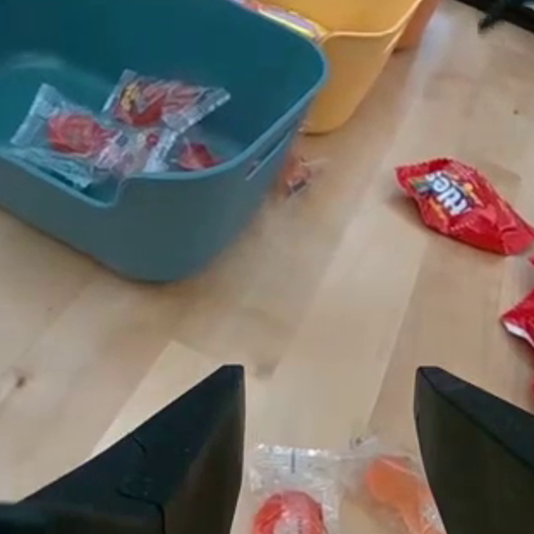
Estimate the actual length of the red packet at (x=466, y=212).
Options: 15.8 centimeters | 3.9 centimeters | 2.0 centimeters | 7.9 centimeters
7.9 centimeters
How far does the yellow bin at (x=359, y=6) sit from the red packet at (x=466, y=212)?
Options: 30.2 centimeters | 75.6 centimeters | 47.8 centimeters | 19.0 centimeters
19.0 centimeters
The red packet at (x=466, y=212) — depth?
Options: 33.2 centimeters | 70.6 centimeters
33.2 centimeters
